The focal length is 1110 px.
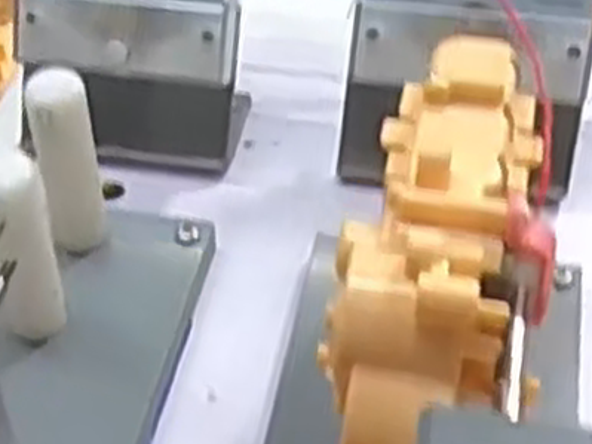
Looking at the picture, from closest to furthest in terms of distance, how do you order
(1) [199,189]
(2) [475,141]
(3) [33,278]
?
1. (2) [475,141]
2. (3) [33,278]
3. (1) [199,189]

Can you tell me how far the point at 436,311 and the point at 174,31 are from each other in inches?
6.13

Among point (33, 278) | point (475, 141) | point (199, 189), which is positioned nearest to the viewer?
point (475, 141)

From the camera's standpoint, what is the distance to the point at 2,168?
0.24m

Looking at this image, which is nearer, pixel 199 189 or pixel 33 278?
pixel 33 278

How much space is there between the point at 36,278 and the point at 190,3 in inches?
3.77

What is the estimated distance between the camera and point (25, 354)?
270 mm

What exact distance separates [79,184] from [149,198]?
48 millimetres

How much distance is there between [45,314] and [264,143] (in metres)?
0.10

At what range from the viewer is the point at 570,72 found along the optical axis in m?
0.30

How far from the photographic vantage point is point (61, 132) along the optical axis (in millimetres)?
268

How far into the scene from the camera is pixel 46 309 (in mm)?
268

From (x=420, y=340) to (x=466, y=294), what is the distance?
12mm

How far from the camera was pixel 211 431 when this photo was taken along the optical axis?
26.7cm

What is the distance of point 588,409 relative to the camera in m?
0.27

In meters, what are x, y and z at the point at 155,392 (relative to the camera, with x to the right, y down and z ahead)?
(-0.035, 0.043, 0.274)

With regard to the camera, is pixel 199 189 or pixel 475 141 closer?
pixel 475 141

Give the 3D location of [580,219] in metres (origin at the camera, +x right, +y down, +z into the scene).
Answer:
(0.079, -0.001, 0.321)

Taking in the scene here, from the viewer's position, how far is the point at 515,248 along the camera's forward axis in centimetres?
20.2

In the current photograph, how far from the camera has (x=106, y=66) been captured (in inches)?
12.42

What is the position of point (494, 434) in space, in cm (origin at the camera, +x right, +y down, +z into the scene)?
(2.9, 3.1, 16.6)

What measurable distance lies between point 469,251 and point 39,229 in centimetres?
10.9
